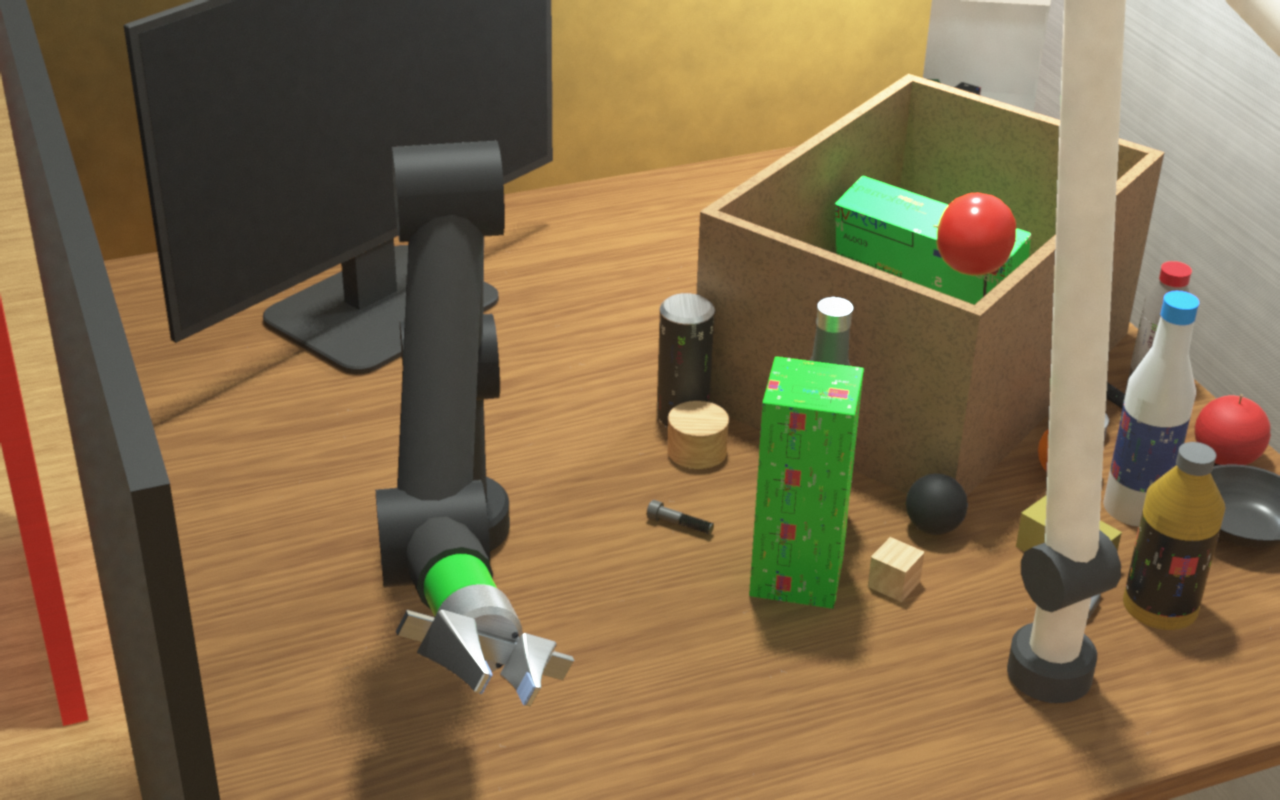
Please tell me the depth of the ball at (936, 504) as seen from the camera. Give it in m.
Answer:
1.66 m
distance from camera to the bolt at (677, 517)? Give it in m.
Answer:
1.69 m
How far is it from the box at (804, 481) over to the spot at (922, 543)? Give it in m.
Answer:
0.20 m
